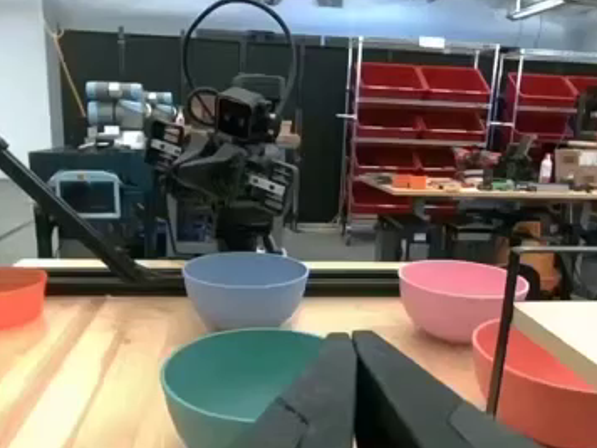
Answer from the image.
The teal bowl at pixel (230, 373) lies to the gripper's left.
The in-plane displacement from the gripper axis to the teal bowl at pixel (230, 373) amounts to 65 mm to the left and 191 mm down.
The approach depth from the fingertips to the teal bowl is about 297 mm.
